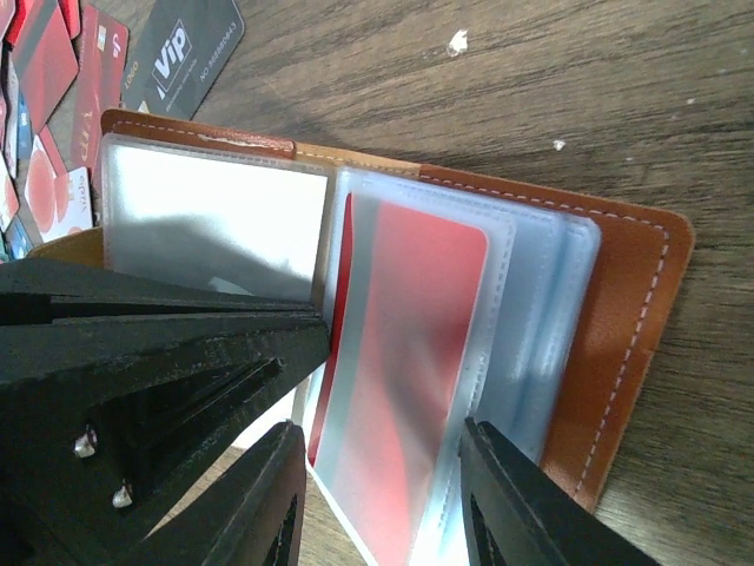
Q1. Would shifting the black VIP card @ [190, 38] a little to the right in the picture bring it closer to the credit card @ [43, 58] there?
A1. no

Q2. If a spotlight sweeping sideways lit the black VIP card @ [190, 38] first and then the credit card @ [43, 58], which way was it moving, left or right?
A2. left

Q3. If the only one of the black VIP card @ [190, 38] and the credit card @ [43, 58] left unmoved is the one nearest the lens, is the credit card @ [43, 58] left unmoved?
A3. no

